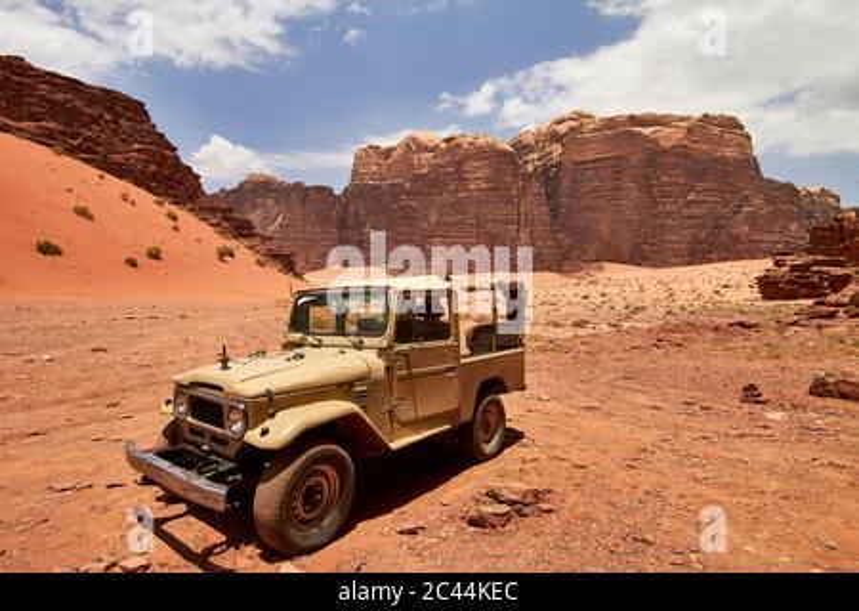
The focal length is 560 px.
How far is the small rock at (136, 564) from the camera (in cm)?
420.7
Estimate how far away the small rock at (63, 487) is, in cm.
567.6
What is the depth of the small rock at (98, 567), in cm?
415.6
